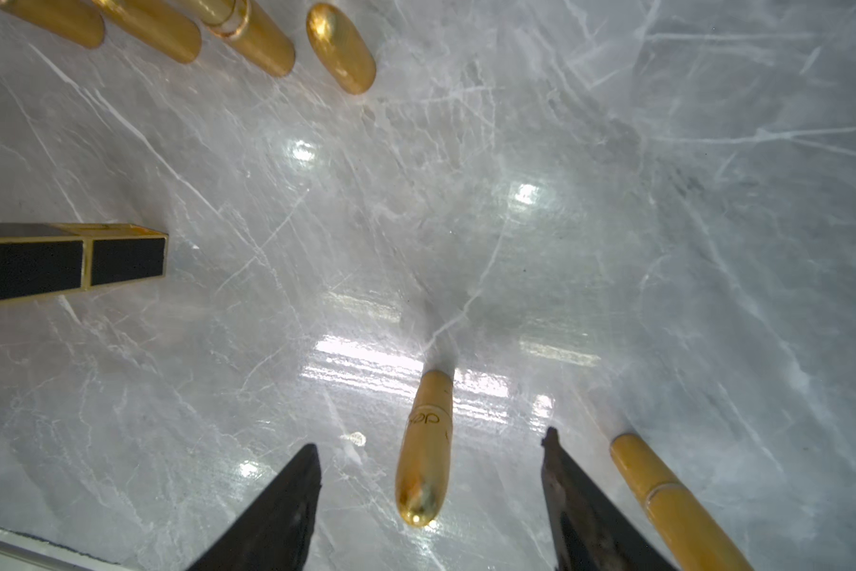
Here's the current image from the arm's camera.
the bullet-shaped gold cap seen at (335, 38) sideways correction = Left: 4 cm
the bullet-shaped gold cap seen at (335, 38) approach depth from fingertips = 8 cm
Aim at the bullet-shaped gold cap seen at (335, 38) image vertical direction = Up
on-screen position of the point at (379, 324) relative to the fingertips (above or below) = Above
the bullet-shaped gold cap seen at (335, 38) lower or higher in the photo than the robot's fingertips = Higher
